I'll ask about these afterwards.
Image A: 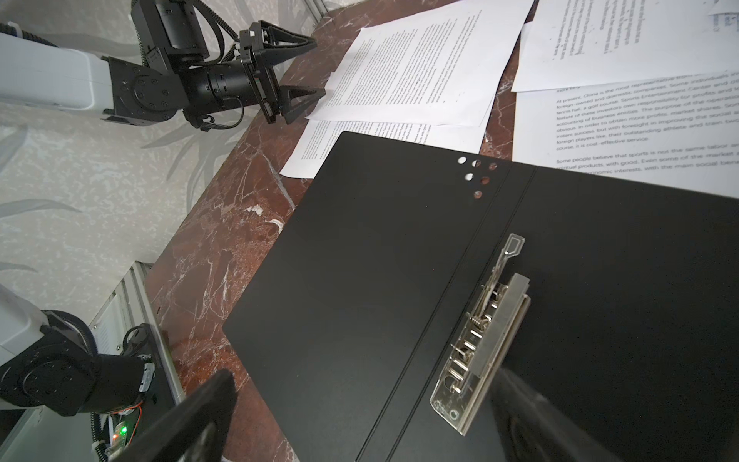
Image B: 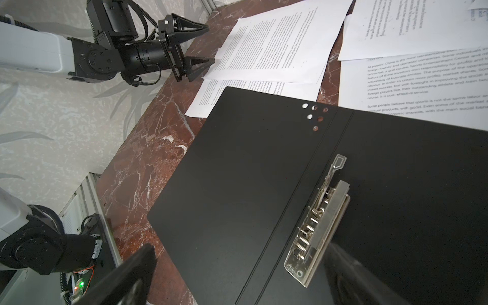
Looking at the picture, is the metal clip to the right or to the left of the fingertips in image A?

right

